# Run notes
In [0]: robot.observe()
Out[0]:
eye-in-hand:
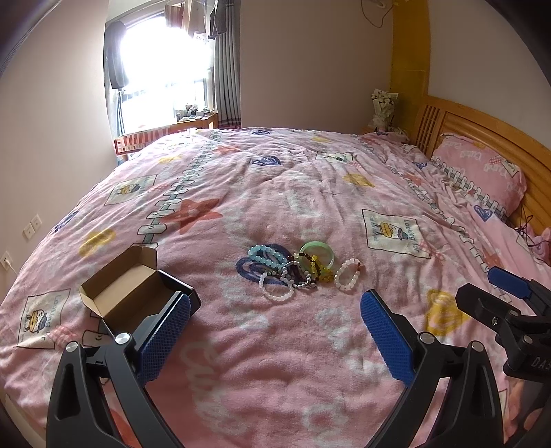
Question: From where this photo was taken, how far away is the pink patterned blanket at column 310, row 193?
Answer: 24.6 inches

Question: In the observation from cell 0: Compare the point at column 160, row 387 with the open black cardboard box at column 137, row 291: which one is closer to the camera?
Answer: The point at column 160, row 387

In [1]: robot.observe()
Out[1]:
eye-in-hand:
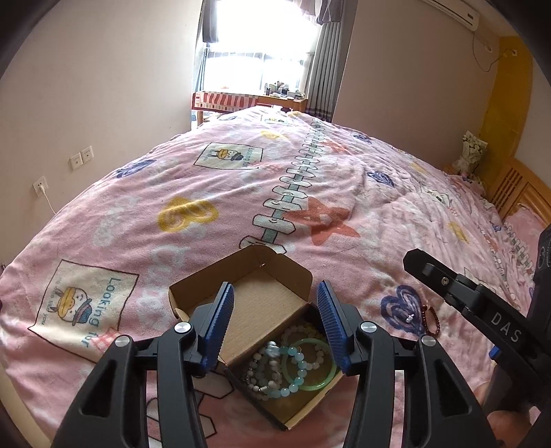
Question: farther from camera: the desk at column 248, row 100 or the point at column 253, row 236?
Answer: The desk at column 248, row 100

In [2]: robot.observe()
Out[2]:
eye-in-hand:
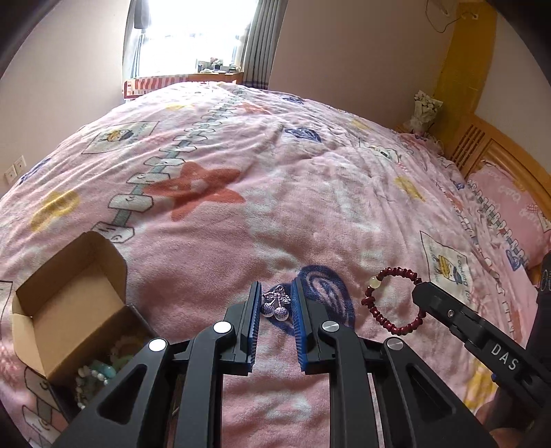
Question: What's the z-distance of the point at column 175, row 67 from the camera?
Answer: 65.1 inches

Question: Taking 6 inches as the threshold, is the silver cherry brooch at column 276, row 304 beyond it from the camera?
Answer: Yep

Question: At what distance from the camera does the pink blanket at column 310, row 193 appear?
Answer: 15.3 inches

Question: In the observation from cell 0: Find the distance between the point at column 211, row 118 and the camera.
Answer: 75.6 inches

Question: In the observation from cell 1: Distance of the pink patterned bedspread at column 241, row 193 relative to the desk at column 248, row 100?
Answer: 68.4 inches

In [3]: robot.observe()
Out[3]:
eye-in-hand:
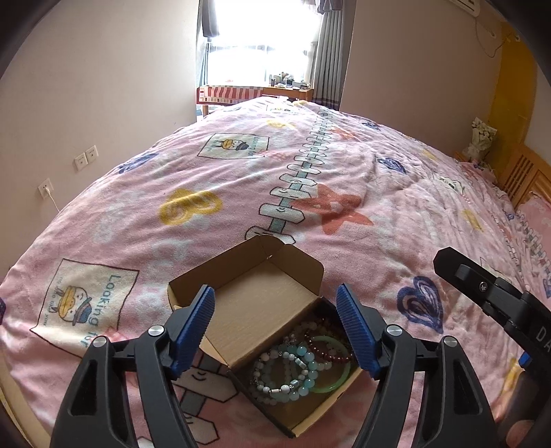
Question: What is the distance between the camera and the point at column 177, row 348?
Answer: 2.7 inches

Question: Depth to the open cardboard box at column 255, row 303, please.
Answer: 9.9 inches

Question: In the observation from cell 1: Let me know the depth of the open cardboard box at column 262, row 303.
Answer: 10.9 inches

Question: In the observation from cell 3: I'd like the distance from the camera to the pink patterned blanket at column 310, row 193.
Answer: 17.3 inches

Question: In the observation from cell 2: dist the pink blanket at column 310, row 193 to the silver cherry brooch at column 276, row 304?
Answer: 9.1 inches

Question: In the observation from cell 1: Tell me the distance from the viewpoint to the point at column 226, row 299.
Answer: 4.3 inches

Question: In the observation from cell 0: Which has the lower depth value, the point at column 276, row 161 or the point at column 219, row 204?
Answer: The point at column 219, row 204

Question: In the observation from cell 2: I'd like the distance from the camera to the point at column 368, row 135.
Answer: 32.4 inches

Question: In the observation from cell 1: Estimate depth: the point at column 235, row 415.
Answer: 7.1 inches

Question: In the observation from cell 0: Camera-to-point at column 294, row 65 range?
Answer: 57.3 inches

